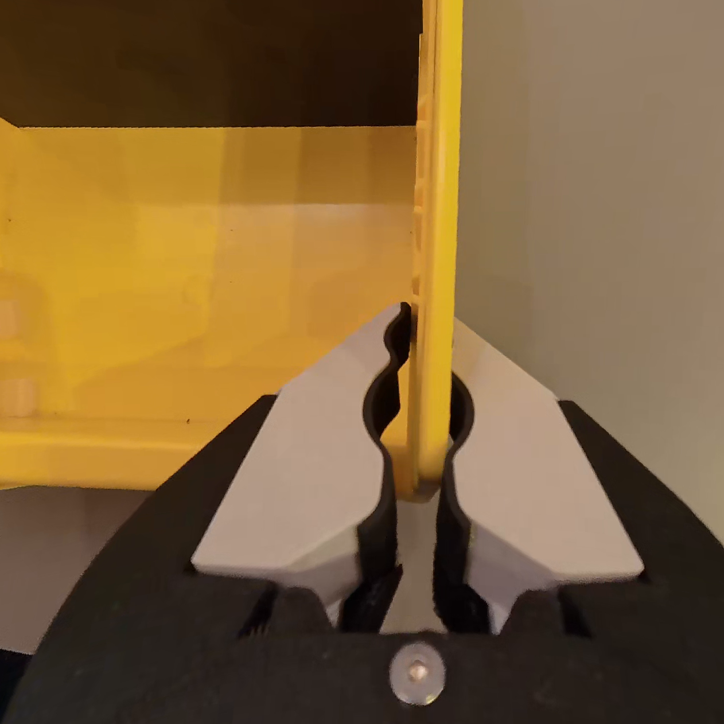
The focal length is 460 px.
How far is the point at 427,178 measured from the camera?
0.362ft

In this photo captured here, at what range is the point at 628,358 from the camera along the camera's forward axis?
0.172m

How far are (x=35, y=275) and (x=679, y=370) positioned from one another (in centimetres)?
27.1

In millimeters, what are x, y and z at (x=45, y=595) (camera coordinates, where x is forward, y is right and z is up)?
(205, -125, -94)

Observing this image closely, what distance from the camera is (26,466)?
151mm

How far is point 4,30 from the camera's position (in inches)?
6.79

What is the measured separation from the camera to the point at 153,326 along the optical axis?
0.206 meters

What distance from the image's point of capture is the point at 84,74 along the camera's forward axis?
0.189 metres

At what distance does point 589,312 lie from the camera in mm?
176

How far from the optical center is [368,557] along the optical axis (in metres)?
0.073

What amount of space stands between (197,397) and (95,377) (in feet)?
0.148

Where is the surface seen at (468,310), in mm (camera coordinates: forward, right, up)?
(186, 45, 22)

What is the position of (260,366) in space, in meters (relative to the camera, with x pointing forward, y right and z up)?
(0.195, -0.039, -0.002)

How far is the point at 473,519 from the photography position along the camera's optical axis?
0.069 m

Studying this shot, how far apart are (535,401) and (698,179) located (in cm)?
15.7
